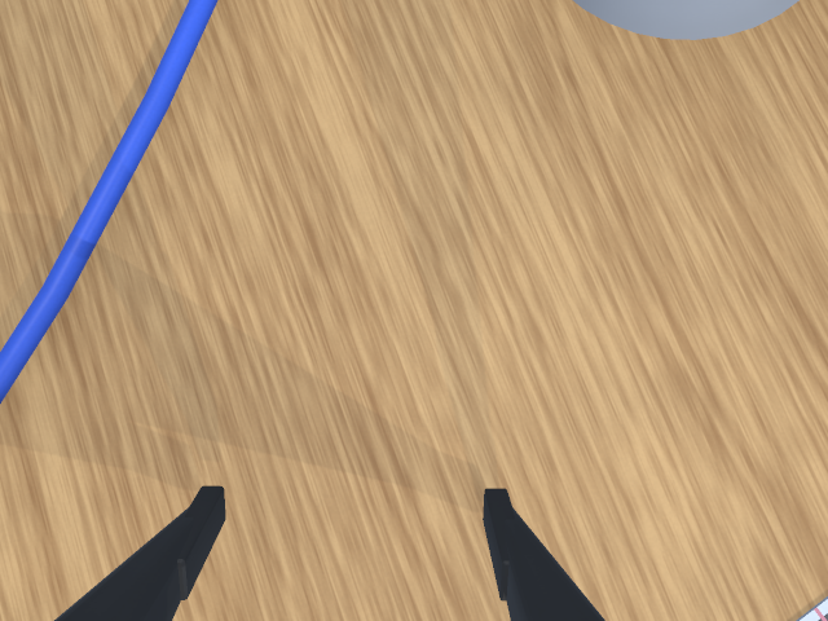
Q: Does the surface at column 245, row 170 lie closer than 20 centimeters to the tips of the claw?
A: yes
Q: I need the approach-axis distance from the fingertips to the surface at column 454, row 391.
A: Close to 1.5 centimeters.
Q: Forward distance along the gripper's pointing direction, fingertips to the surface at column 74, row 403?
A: Something like 2.0 centimeters.
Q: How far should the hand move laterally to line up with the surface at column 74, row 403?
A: 7.3 centimeters to the left, roughly.
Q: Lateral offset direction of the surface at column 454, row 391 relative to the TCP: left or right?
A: I'd say right.
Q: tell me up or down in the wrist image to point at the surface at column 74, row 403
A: That's a move up.
